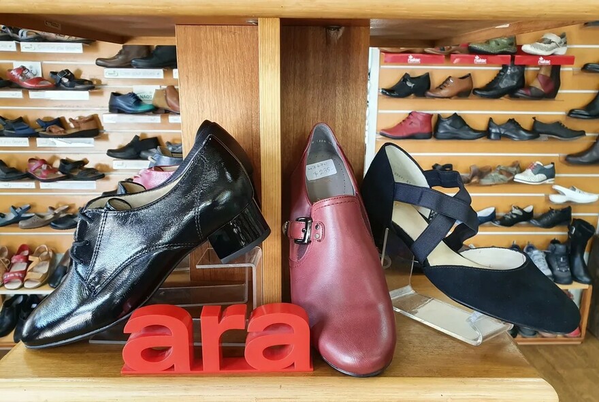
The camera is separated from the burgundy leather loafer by 0.477 m.
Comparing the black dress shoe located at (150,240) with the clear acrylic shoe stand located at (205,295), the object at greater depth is the clear acrylic shoe stand.
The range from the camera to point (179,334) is 0.459 m.
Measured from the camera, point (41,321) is 0.477 m away.
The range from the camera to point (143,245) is 0.461 m.
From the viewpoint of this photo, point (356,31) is 0.579 m away.
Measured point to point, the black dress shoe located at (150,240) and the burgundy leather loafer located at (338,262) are 0.155 m apart.
